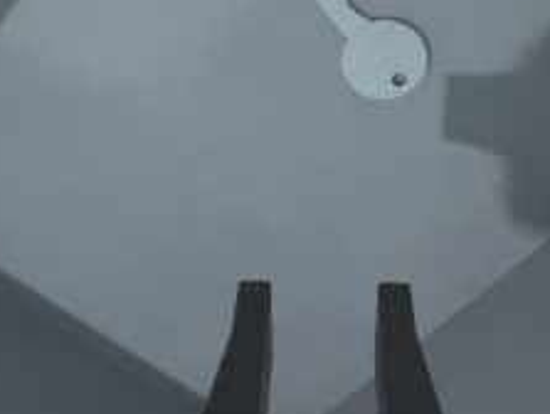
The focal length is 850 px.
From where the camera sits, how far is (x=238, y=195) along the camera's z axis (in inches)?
9.98

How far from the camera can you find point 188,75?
23.3 cm

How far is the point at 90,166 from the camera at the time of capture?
0.252m

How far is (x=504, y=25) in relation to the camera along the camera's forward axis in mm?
217

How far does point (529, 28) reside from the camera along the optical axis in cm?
21.7

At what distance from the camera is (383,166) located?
24.4cm

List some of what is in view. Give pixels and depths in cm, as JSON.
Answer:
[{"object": "key", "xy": [363, 35], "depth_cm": 21.9}, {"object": "bin", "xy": [191, 124], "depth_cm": 24.2}]

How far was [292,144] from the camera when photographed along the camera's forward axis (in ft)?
0.795

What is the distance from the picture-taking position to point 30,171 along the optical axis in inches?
10.03
